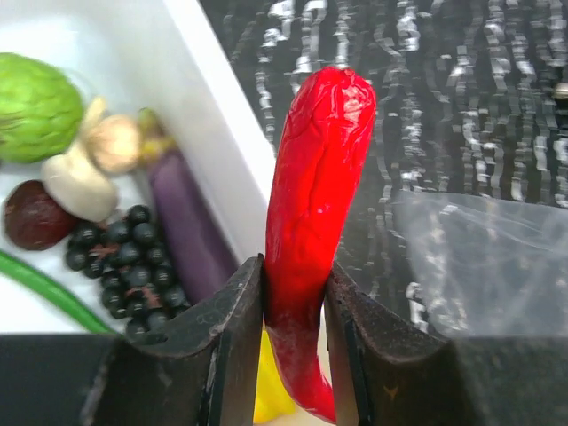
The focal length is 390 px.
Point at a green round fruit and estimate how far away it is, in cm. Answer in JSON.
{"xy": [21, 98], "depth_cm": 23.9}
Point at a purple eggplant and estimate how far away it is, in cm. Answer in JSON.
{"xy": [204, 261], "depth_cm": 30.7}
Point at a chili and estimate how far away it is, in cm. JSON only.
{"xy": [322, 154], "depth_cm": 11.1}
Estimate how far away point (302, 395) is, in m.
0.15
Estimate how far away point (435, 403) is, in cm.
3.7
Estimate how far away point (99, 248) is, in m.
0.29
